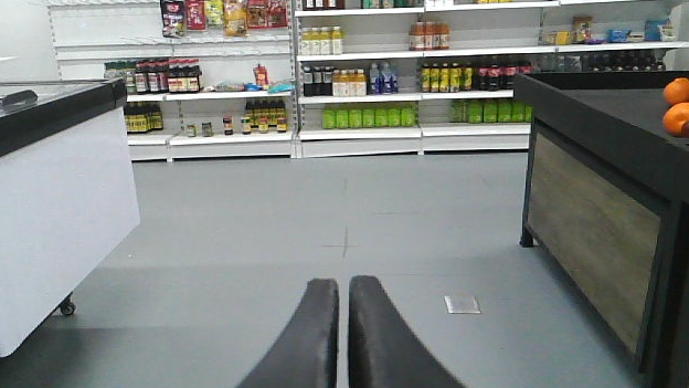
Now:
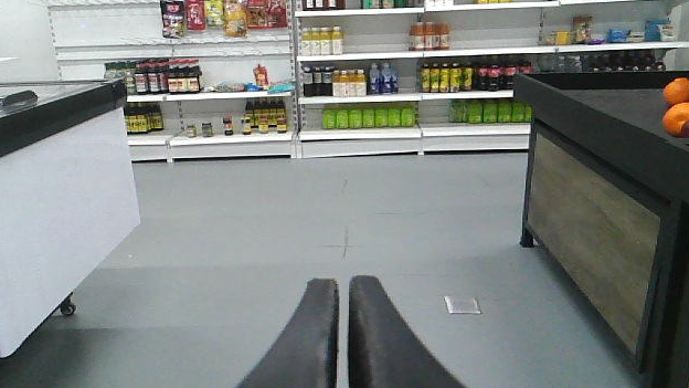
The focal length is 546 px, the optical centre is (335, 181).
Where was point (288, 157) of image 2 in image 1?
[288, 157]
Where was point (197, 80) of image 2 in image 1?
[196, 79]
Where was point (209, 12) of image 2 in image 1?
[209, 12]
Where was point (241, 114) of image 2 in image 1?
[241, 114]
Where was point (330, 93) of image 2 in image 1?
[330, 93]
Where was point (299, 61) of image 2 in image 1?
[299, 61]
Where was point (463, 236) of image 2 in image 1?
[463, 235]
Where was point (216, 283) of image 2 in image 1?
[216, 283]
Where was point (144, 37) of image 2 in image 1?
[143, 36]
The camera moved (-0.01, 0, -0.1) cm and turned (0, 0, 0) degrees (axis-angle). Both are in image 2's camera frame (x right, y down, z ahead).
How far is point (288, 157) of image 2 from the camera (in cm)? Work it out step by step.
Same point in image 1: (288, 157)
Lens distortion: small
With the camera's turn undone = (288, 157) rotated by (0, 0, 0) degrees = (288, 157)
Parallax in x = 288 − 288 = 0 px, too small to triangulate
Depth by eye ≈ 404.4 cm
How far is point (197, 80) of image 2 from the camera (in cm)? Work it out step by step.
Same point in image 1: (196, 79)
Lens distortion: small
With the camera's turn undone = (196, 79) rotated by (0, 0, 0) degrees = (196, 79)
Parallax in x = 196 − 197 = -1 px, too small to triangulate
Depth by eye ≈ 399.0 cm
